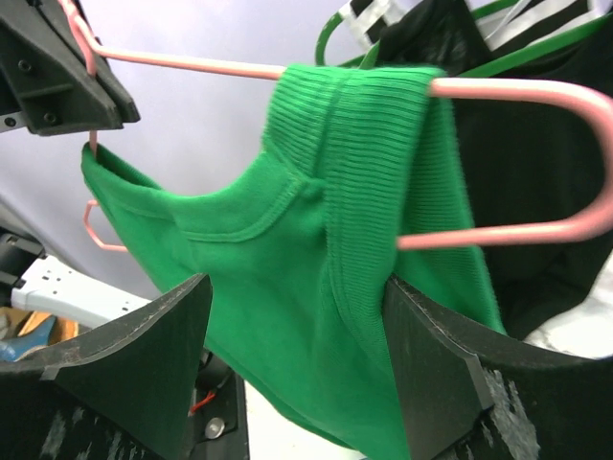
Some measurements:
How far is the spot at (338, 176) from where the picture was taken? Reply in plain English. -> 12.2cm from the camera.
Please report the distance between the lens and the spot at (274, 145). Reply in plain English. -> 13.6cm or so.
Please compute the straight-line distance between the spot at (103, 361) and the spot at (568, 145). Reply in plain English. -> That's roughly 43.4cm.
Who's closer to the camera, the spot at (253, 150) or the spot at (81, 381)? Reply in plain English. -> The spot at (81, 381) is nearer.
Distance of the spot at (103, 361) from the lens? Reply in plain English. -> Roughly 7.1cm.
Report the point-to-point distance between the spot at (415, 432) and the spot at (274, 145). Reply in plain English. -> roughly 10.1cm
